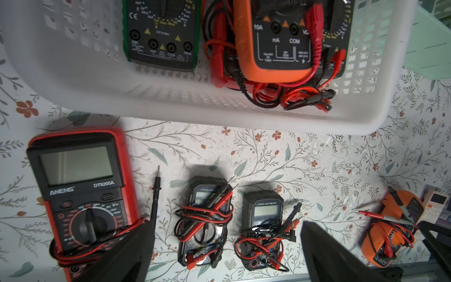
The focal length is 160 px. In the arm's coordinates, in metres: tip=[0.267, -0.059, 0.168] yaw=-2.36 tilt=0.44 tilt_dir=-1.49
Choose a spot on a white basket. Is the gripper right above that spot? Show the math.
White basket: at (63, 39)
Spot straight below the gripper: (195, 161)
Error right in the picture ≈ -0.097 m
Error up in the picture ≈ 0.113 m
Picture right, in the arm's axes = (cos(yaw), sin(yaw)) = (cos(-2.36), sin(-2.36)) = (-0.710, -0.704)
Picture up, in the arm's axes = (-sin(yaw), cos(yaw)) = (0.704, -0.710)
Move = error right × picture right + error up × picture up = -0.097 × (-0.710, -0.704) + 0.113 × (0.704, -0.710) = (0.148, -0.012) m
Target = tip + move = (0.267, -0.059) + (0.148, -0.012) = (0.415, -0.071) m
Distance to move = √(0.148² + (-0.012)²) = 0.148 m
Lined up (within 0.02 m)? 0.148 ≥ 0.02, so no
